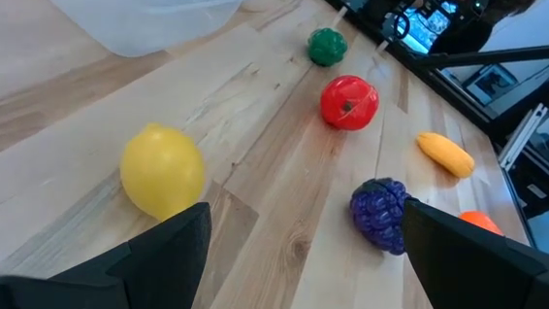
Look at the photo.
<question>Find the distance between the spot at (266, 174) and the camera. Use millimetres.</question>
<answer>About 246 mm</answer>
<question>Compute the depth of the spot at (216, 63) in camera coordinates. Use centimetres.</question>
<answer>About 30.2 cm</answer>
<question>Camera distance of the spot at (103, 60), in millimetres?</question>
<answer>About 228 mm</answer>
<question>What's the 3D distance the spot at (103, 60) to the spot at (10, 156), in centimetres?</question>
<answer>About 10.0 cm</answer>
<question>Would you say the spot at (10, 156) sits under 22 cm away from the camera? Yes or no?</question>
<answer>Yes</answer>
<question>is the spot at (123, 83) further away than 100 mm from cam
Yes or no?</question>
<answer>Yes</answer>
